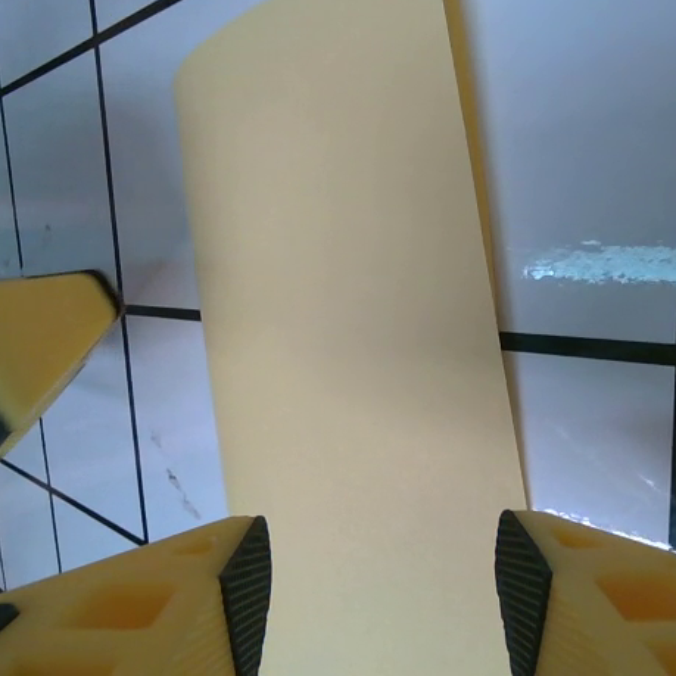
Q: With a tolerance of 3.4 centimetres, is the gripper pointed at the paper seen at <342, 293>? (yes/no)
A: Yes
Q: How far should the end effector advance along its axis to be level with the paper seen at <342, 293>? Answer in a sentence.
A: In the gripper's forward direction, the gap from the tips to the paper seen at <342, 293> measures 7.1 centimetres.
